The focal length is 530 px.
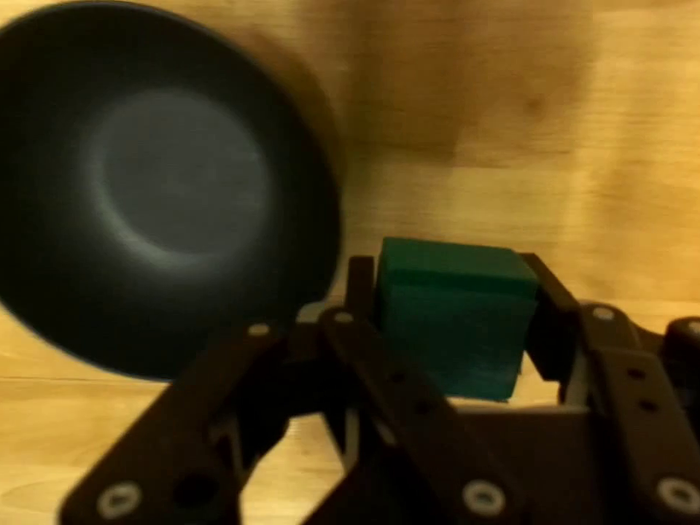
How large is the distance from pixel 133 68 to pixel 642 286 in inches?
10.96

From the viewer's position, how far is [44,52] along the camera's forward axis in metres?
0.22

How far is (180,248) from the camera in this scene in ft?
0.93

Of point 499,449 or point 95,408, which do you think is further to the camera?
point 95,408

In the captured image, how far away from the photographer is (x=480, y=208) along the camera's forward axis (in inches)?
10.95

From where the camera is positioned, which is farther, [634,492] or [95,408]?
[95,408]

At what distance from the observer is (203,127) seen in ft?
0.85

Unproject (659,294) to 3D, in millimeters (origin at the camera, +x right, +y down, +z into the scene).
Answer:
(169, 18, 292)

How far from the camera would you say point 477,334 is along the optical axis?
0.474ft

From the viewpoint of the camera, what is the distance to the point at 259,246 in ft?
0.91

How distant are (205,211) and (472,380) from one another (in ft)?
0.58

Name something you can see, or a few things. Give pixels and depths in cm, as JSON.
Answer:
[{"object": "green cube", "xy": [457, 328], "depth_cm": 14.4}, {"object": "black bowl", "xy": [181, 176], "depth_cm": 27.0}]

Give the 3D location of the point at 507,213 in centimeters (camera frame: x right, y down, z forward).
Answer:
(8.2, -2.6, 27.9)

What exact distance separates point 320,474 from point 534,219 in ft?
0.73

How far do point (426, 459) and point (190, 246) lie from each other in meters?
0.23

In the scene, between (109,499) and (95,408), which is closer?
(109,499)

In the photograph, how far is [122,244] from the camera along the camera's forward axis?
0.923ft

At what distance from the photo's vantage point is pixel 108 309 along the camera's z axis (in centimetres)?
26.9
